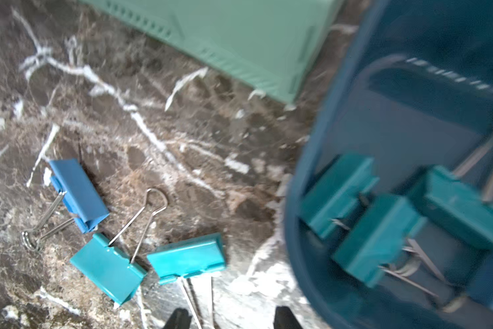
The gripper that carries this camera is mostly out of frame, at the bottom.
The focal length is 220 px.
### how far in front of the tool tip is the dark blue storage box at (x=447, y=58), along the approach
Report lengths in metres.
0.093 m in the pointing direction.

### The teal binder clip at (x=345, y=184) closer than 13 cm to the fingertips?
yep

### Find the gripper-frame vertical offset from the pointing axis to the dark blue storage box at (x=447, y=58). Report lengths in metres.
You'd move 0.096 m up.

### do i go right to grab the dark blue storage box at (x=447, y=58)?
yep

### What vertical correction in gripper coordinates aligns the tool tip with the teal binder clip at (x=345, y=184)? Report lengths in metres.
Go 0.032 m up.

